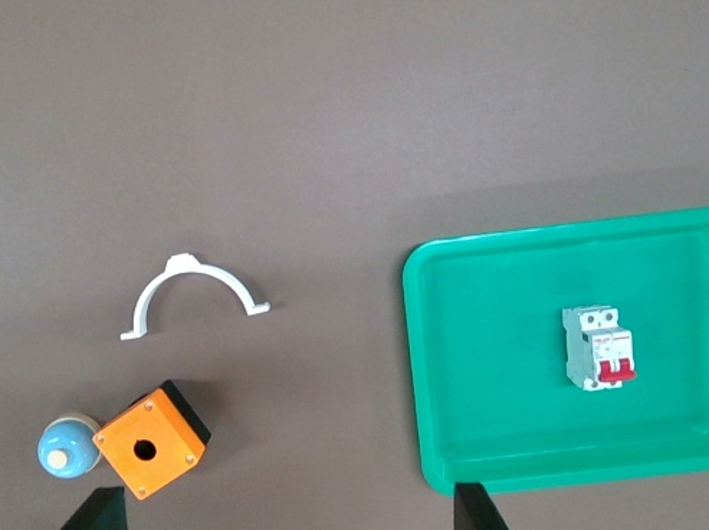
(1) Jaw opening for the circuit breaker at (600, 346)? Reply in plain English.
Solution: 6.2 cm or so.
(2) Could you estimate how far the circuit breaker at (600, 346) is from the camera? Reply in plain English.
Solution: Maybe 50.0 cm.
